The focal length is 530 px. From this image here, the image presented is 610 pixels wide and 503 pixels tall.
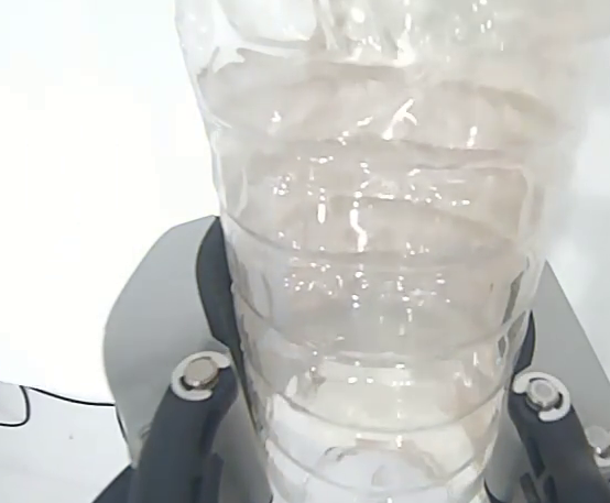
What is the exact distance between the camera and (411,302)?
0.274ft

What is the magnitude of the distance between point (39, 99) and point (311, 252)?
0.137m

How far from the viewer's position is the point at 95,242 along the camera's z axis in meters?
0.200

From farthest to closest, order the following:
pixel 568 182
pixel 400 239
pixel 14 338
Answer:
pixel 14 338
pixel 568 182
pixel 400 239

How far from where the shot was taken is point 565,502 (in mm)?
69

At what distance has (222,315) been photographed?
0.104 meters

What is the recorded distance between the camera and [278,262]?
87 mm

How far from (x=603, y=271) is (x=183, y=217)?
13.4 cm

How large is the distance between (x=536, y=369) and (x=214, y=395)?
2.32 inches

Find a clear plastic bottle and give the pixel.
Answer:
(381, 122)

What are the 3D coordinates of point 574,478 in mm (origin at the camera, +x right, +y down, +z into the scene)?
(40, 34, 72)

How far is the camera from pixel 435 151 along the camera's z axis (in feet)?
0.245

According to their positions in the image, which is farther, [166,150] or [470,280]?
[166,150]

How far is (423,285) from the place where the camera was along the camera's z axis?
0.082 metres

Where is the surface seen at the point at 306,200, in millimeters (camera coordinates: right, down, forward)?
(0, -8, 80)

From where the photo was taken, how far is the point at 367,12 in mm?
69

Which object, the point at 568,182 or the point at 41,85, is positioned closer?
the point at 568,182

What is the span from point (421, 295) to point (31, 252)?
17.8 cm
